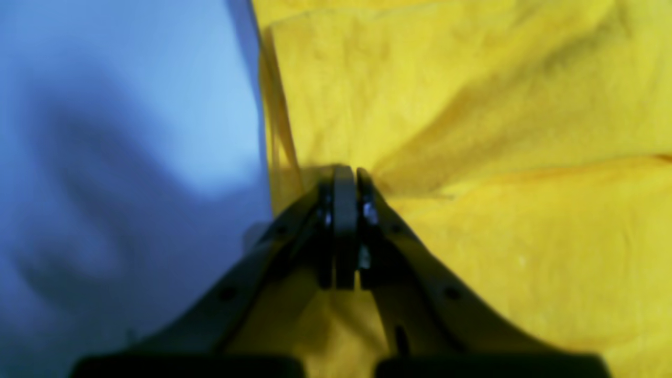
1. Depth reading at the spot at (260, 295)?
6.5 cm.
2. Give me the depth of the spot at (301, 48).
12.2 cm.
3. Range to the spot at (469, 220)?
13.6 cm.
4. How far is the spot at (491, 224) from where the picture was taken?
13.7 cm.
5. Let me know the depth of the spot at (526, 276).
13.9 cm.
